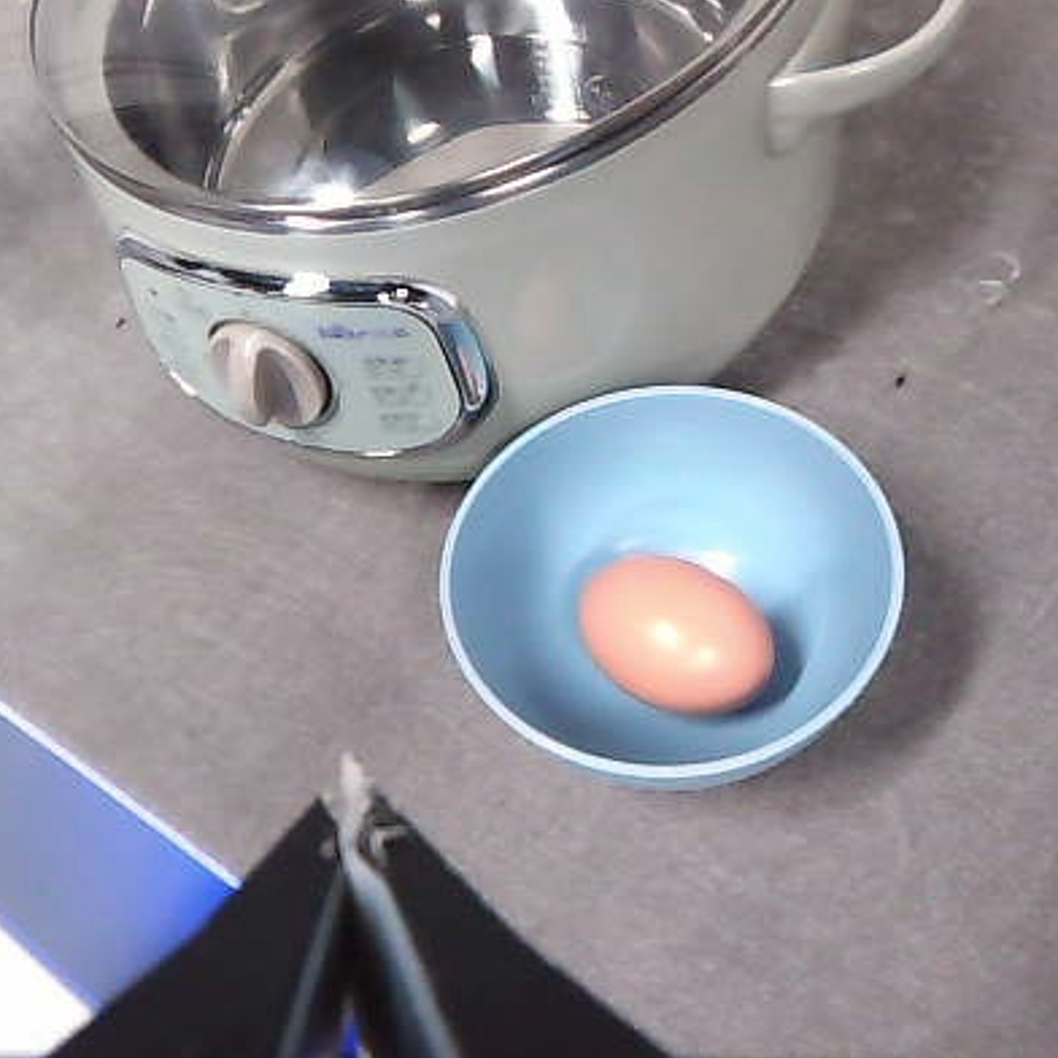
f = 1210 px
Can you tell me which is farther away, the egg or the lid?
The lid is farther.
width check, the egg vs 3 inches: is it wider
Reply YES or NO.
NO
